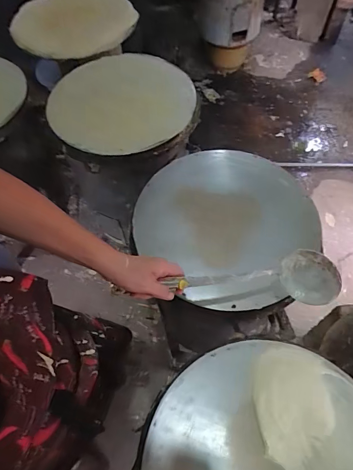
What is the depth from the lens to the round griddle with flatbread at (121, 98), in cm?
94.4
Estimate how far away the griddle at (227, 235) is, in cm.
75.6
